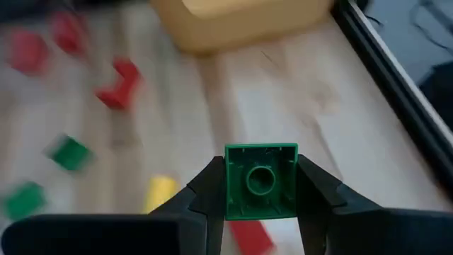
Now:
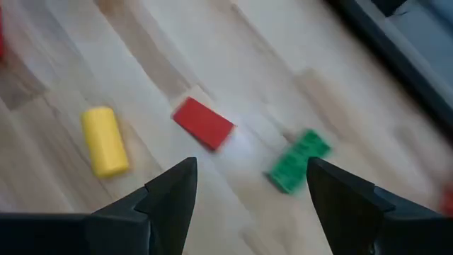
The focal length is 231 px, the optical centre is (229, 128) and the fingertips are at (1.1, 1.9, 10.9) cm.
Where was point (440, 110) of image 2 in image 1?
out of view
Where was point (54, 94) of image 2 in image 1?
[144, 152]
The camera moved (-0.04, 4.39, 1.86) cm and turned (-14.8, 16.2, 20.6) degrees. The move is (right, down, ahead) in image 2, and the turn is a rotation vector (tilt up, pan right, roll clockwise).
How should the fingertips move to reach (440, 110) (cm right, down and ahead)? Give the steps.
Same point in image 1: out of view, so can't triangulate
Estimated depth ≈ 25.2 cm
Right of the camera ≈ 23.4 cm
Down from the camera ≈ -2.1 cm
From the fingertips = (right, down, depth) - fingertips = (23.4, -2.1, 25.2) - (1.1, 1.9, 10.9) = (22.3, -4.0, 14.3) cm
Between the fingers? no
